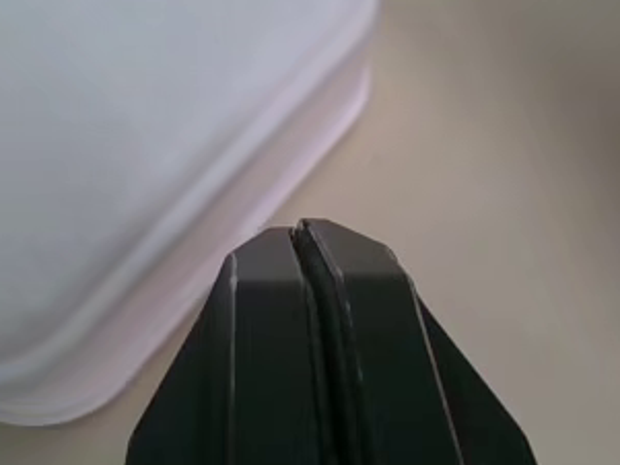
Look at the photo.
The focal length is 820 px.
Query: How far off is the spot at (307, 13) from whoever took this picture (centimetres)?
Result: 11.5 cm
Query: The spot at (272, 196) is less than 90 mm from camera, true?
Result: No
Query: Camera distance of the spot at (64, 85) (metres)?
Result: 0.104 m
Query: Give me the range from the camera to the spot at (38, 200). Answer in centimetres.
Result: 9.8 cm
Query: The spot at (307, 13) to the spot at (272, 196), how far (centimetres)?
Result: 2.8 cm
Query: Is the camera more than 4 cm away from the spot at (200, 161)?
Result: Yes
